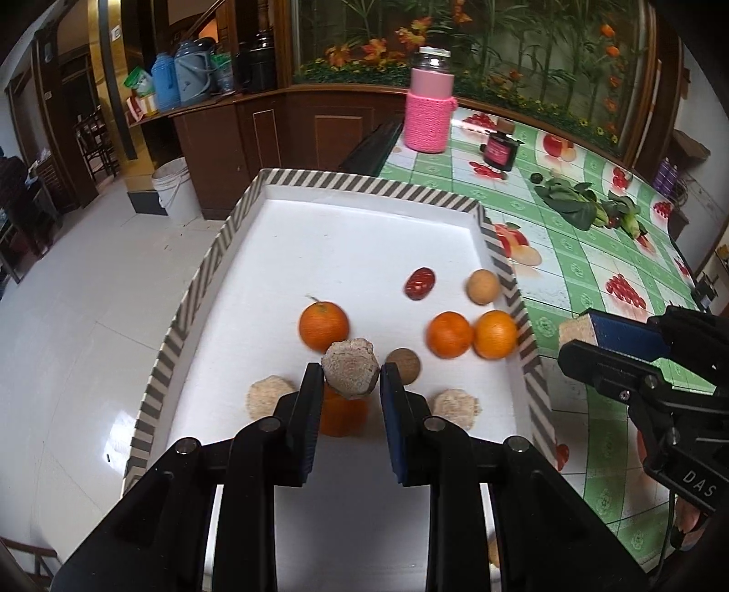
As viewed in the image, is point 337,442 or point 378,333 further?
point 378,333

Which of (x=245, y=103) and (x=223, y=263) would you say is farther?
(x=245, y=103)

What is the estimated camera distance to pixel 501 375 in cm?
17.2

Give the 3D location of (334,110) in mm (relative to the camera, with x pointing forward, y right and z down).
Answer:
(1082, -79, -865)

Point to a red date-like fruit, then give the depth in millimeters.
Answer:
(420,283), 202 millimeters

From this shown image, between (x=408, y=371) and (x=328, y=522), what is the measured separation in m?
0.10

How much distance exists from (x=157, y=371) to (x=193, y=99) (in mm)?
1459

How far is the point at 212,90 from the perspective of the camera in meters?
0.98

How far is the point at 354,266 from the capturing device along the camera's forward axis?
225mm

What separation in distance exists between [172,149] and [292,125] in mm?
967

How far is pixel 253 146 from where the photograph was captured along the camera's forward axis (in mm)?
1170

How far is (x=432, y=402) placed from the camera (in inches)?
6.28

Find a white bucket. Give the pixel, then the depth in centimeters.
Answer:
[176, 191], 136.2 centimeters

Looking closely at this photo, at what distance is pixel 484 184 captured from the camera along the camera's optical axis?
0.36m

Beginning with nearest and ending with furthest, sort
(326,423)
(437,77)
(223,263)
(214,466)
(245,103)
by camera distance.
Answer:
(214,466), (326,423), (223,263), (437,77), (245,103)

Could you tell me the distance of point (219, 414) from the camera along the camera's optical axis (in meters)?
0.14

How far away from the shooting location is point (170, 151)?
1.41 m

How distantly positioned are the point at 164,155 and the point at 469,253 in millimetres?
1996

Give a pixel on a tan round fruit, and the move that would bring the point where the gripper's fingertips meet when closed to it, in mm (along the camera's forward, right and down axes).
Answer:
(483, 287), offset (69, 102, -43)

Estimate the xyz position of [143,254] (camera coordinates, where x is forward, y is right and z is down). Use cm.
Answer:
(135.5, -126.8, -27.0)
